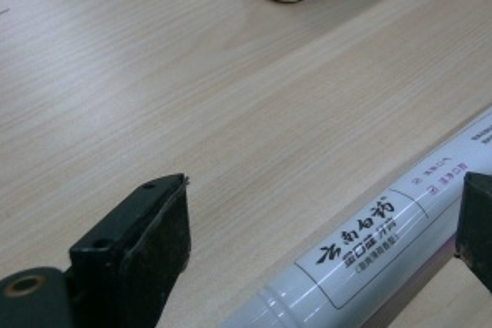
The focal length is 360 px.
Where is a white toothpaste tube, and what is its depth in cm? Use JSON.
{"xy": [291, 325], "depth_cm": 10.4}
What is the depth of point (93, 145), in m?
0.179
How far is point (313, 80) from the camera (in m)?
0.203
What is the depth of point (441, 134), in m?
0.178
